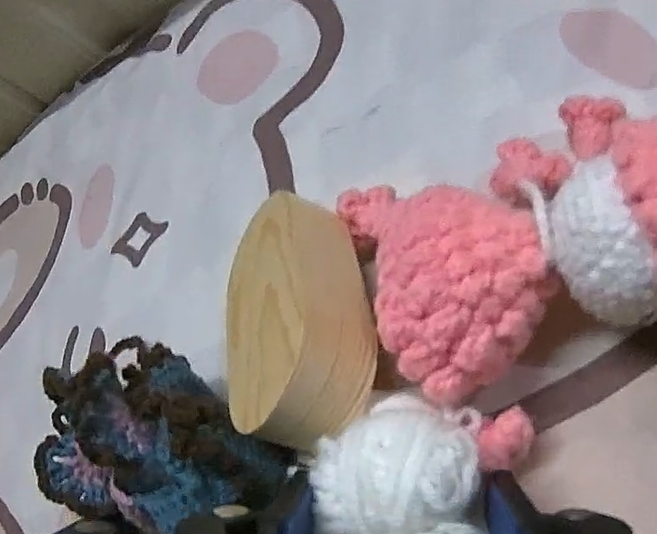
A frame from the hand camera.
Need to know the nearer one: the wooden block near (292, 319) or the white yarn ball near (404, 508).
the white yarn ball

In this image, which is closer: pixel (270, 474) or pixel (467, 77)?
pixel (270, 474)

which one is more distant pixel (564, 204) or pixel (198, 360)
pixel (198, 360)

